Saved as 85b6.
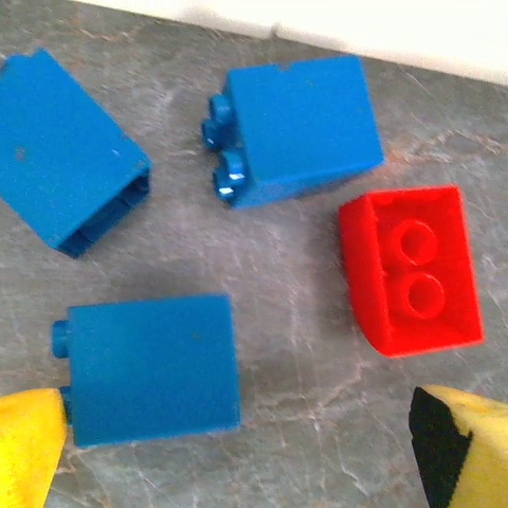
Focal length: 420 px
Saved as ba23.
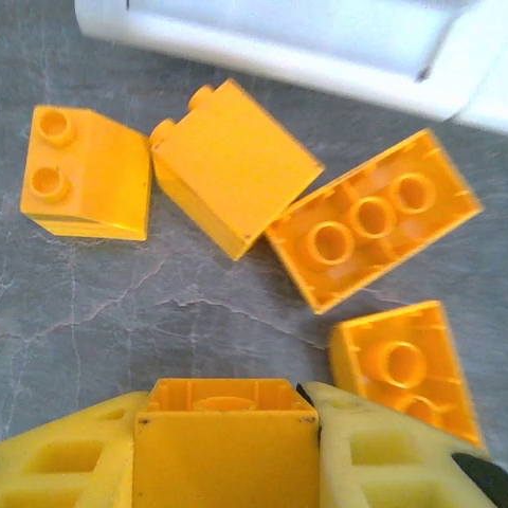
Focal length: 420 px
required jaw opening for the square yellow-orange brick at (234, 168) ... 0.039 m.
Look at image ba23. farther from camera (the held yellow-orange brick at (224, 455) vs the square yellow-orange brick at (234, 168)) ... The square yellow-orange brick.
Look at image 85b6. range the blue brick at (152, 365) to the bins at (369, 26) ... 0.109 m.
